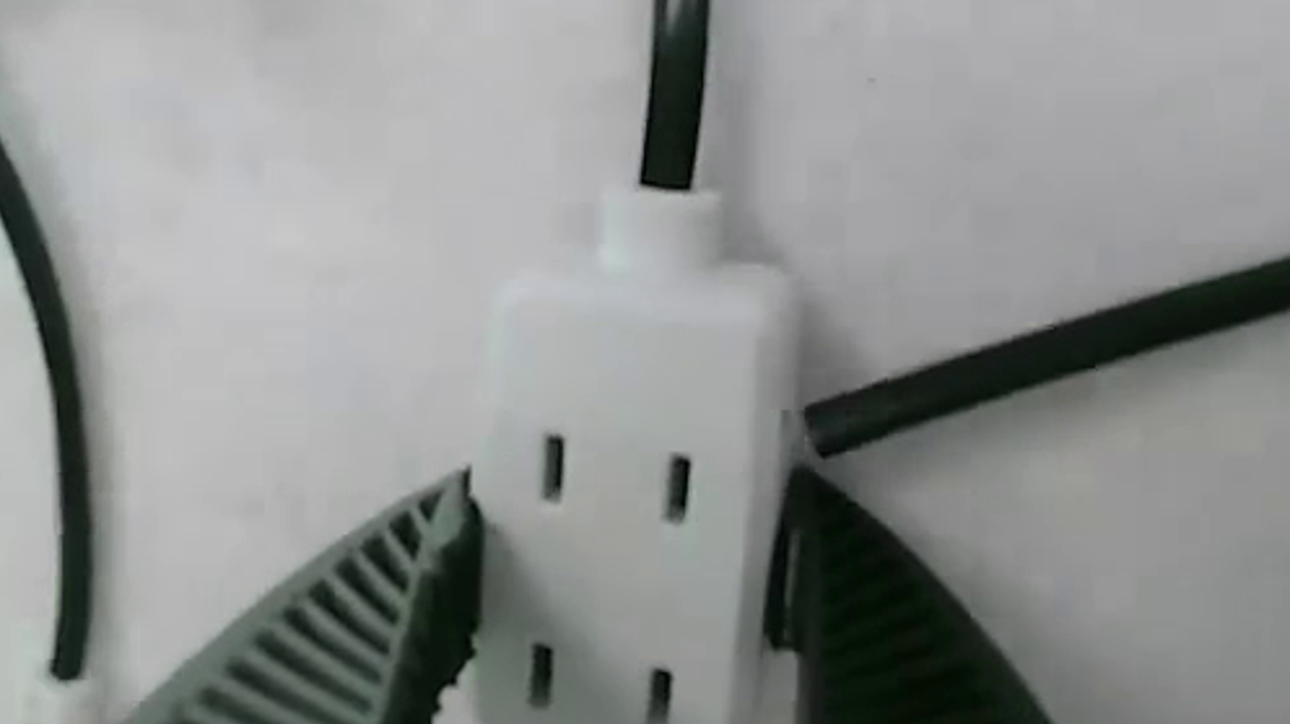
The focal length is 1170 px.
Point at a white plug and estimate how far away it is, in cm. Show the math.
Pixel: (639, 395)
Endpoints: (481, 453), (779, 490)
Span in the image = √((779 − 481)² + (490 − 453)²) = 300 px
Physical span ≈ 3.0 cm
Distance = focal length × physical span ÷ span in the image = 1170 × 3.0 ÷ 300 = 11.7 cm
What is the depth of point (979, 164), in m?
0.126
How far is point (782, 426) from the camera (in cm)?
11.6
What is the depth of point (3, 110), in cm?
15.1
